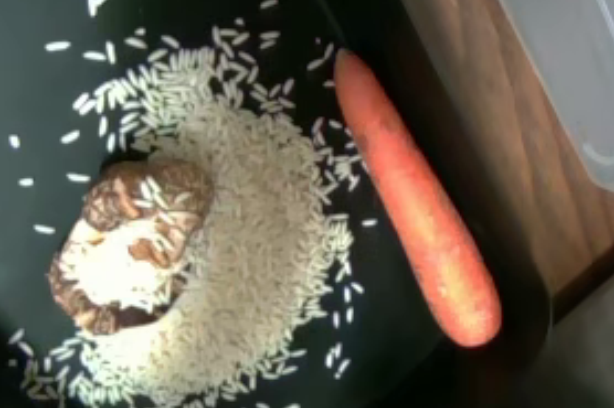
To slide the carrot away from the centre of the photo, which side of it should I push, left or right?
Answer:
left
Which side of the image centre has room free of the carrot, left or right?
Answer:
left
